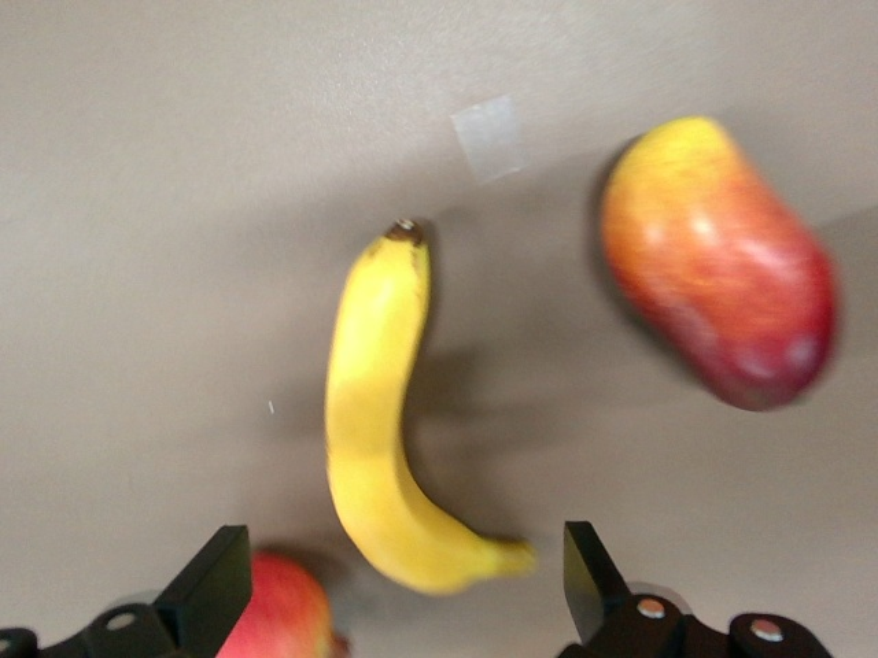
Is the apple at column 284, row 623 on the gripper's right or left side?
Left

how much further does the gripper need to advance to be level with the banana at column 406, row 538
Roughly is fine.
76 millimeters

Project the fingertip-to-apple at column 284, row 623 vector onto the approach axis: how long is it? Roughly is fine.
76 millimeters

Teleop check: in the wrist view, should I jog up or down to line up with the apple at column 284, row 623, and how far? Roughly is fine.
79 millimeters down

How far across, left or right, is the elongated red-yellow fruit at column 711, row 257 from the jaws? Roughly is fine.
99 millimeters right

How far ahead along the tool axis is the elongated red-yellow fruit at column 711, row 257 from the TCP? Roughly is fine.
19 millimeters

